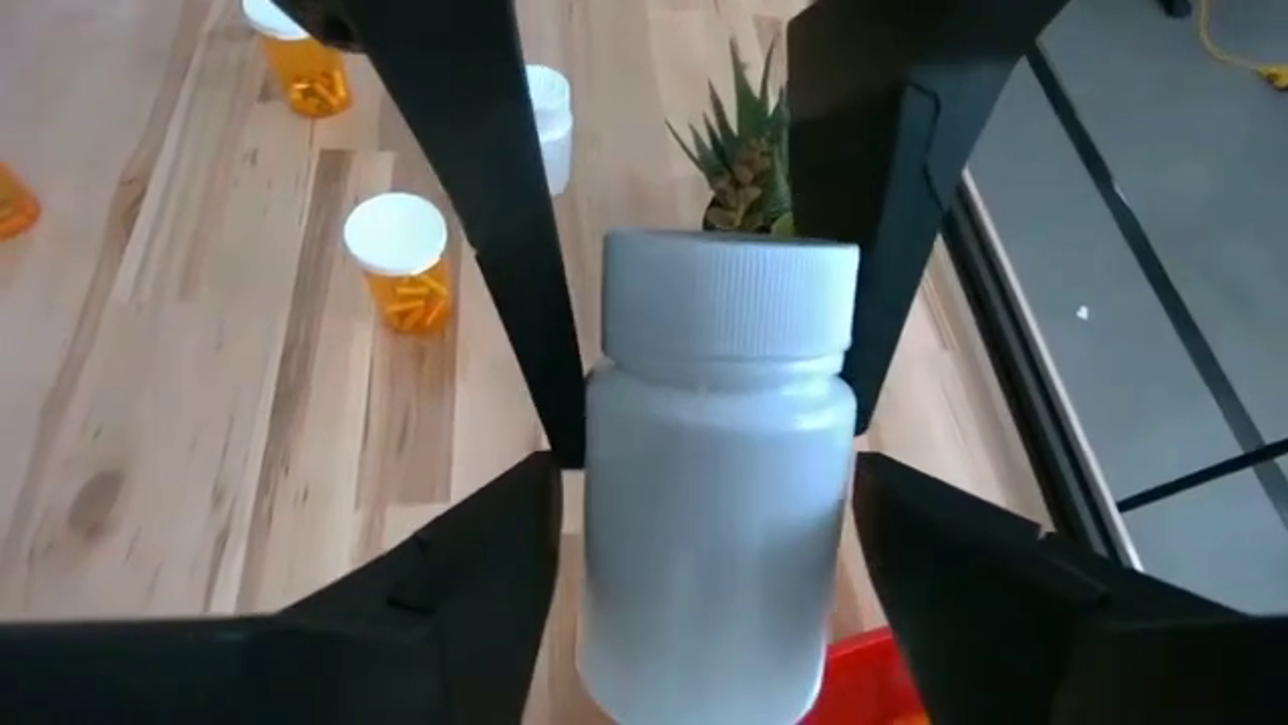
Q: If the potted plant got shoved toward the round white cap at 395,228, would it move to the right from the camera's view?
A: no
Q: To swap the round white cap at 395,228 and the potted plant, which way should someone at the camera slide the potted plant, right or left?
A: left
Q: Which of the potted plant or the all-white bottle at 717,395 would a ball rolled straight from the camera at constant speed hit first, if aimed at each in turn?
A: the all-white bottle
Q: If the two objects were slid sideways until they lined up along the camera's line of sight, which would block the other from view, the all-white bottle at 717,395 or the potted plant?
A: the all-white bottle
